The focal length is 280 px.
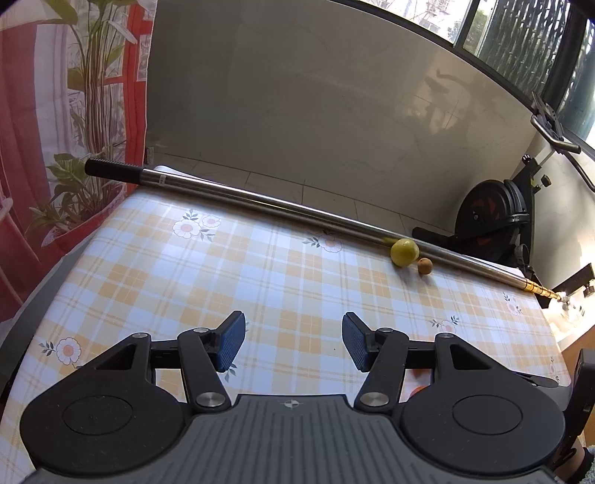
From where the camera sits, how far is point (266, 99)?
1.189 metres

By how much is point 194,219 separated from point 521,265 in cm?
100.7

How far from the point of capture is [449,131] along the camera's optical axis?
1187 millimetres

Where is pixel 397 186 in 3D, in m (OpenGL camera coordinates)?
(0.589, 0.362, -1.450)

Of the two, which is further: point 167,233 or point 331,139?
point 331,139

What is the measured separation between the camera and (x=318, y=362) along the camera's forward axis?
28.0 cm

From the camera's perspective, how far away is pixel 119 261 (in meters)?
0.294

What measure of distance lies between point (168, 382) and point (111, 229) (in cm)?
22.8

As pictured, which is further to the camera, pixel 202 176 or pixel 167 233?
pixel 202 176

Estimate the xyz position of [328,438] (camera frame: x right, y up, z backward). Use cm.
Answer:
(0.7, -3.7, -4.6)

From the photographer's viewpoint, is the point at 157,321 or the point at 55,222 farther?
the point at 55,222

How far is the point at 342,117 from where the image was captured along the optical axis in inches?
48.16

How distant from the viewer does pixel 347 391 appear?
262 millimetres

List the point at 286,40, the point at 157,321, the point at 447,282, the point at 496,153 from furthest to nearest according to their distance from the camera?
1. the point at 496,153
2. the point at 286,40
3. the point at 447,282
4. the point at 157,321

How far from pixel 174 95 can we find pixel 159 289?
1.297 m

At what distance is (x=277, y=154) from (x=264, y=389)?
1.308 metres

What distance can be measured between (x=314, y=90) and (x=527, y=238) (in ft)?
3.854

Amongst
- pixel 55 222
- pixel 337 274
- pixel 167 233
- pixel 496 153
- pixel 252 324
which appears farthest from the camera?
pixel 496 153

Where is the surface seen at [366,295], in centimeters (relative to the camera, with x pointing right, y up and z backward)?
(10.2, -6.0, -36.8)

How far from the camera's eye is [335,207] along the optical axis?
1.425 metres

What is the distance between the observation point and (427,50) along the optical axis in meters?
0.923

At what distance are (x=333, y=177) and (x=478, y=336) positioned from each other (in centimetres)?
121.7

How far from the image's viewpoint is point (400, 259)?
1.361ft
